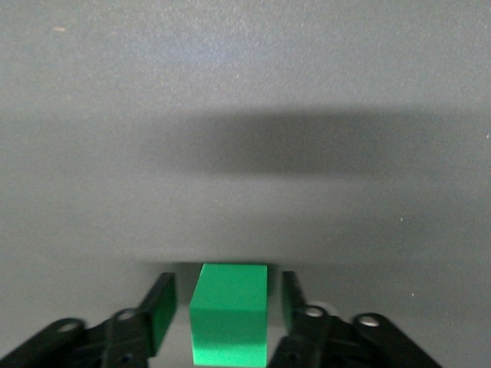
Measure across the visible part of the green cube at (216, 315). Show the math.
True size ≈ 3.3 cm
Edges: (189, 315), (267, 315)
Apparent size = 267 - 189 = 78 px
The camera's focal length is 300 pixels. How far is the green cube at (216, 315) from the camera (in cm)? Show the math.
Distance = focal length × true size / apparent size = 300 × 3.3 / 78 = 12.7 cm
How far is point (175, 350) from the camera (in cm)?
17.6
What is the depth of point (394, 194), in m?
0.139
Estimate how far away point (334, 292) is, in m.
0.157
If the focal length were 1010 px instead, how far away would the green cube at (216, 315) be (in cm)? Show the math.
Distance = focal length × true size / apparent size = 1010 × 3.3 / 78 = 42.7 cm
